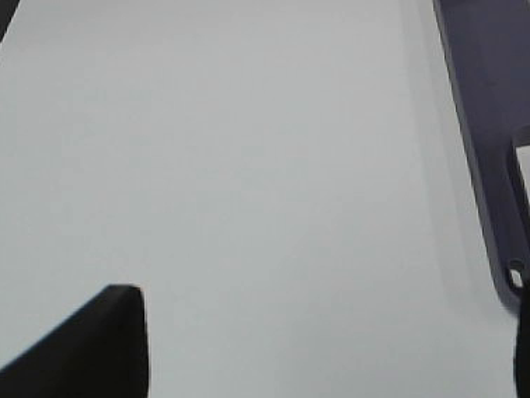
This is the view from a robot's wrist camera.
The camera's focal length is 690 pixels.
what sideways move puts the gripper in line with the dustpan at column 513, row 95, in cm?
Right by 14.1 centimeters
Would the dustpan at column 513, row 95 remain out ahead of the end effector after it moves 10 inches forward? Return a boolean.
True
